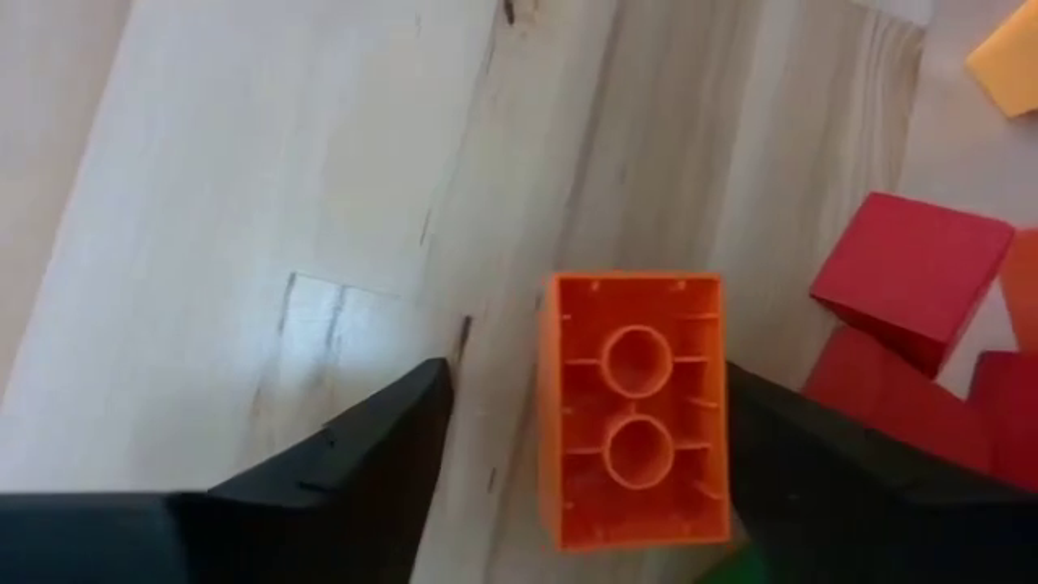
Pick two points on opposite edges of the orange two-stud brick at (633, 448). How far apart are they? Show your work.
Physical span ~ 4.2 cm
Endpoints: (629, 272), (636, 546)
Span in pixels = sqrt((636 - 629)**2 + (546 - 272)**2) = 274 px
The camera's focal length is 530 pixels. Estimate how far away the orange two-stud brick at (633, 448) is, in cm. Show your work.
Distance from the camera = focal length * physical span / span in pixels = 530 * 4.2 / 274 = 8.1 cm
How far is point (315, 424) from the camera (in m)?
0.098
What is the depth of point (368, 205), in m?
0.101
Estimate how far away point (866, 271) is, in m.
0.109
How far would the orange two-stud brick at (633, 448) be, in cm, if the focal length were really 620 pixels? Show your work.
Distance from the camera = focal length * physical span / span in pixels = 620 * 4.2 / 274 = 9.5 cm
